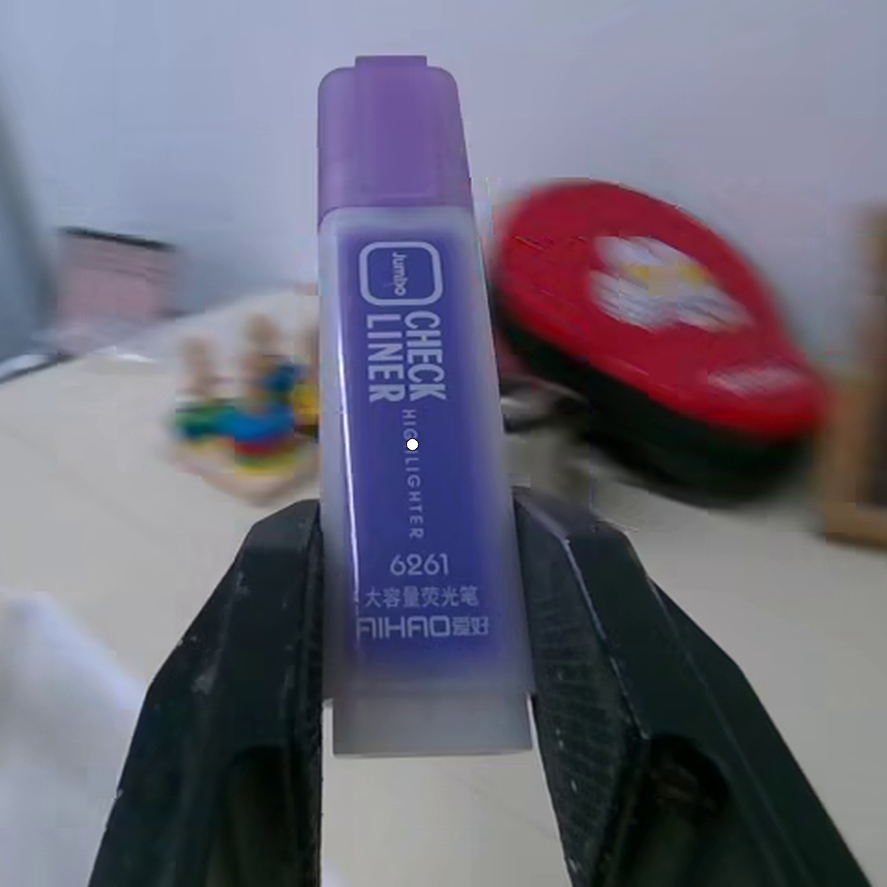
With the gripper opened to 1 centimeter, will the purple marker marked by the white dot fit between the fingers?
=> No
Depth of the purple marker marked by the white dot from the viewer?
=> 9.3 centimeters
